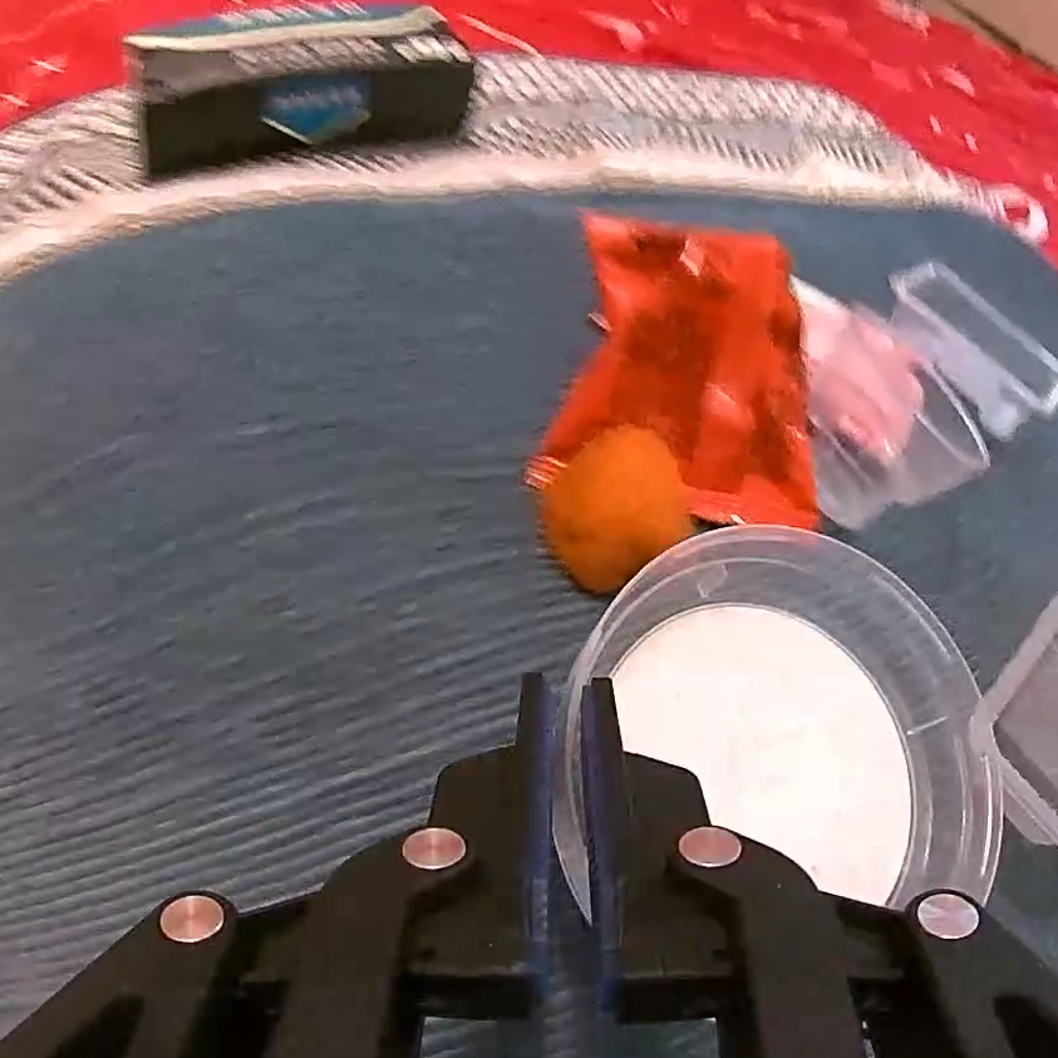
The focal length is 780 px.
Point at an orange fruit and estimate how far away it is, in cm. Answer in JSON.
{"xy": [615, 518], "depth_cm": 19.6}
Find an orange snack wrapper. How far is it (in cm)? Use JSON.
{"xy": [703, 368], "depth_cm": 21.8}
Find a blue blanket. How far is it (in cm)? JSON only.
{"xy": [207, 506], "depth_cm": 19.9}
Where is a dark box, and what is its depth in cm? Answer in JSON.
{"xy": [301, 79], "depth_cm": 31.0}
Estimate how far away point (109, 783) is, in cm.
15.8
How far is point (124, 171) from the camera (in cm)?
30.5
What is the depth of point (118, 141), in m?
0.32
